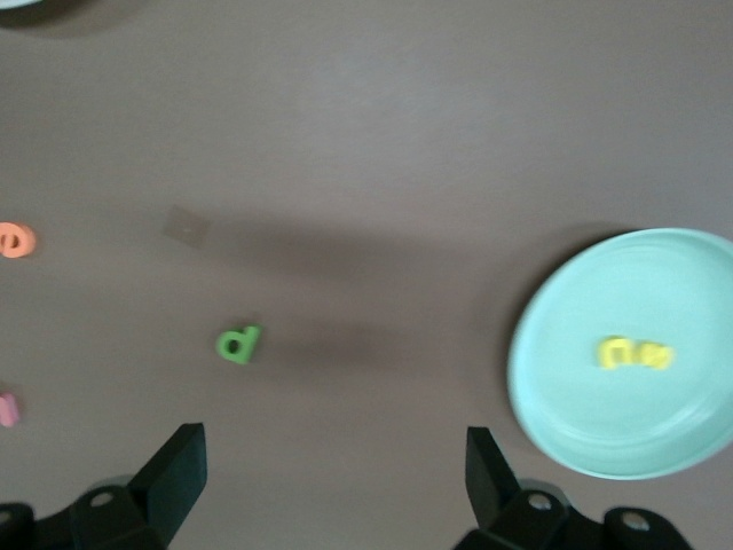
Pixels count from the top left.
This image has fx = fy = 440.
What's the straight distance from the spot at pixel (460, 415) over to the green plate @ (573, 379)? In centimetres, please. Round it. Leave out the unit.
9

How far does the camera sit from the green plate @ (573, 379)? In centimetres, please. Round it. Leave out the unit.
35

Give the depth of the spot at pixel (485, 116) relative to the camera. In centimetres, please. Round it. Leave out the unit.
31

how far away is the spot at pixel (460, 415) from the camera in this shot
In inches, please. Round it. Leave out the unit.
14

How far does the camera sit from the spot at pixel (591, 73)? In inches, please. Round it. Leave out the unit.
12

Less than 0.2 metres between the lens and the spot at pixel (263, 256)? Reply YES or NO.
NO

